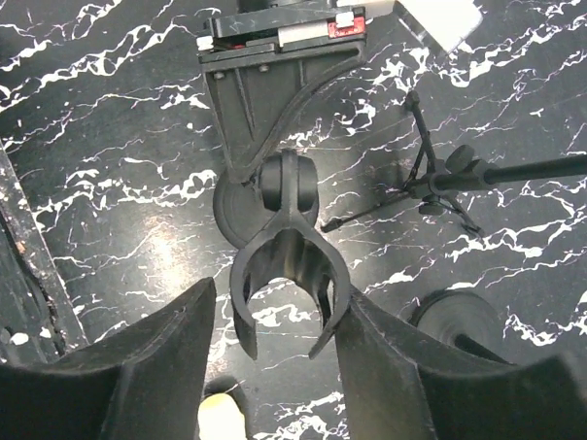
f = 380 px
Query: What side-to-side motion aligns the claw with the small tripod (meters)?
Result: 0.137m right
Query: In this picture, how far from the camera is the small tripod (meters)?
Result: Around 0.278m
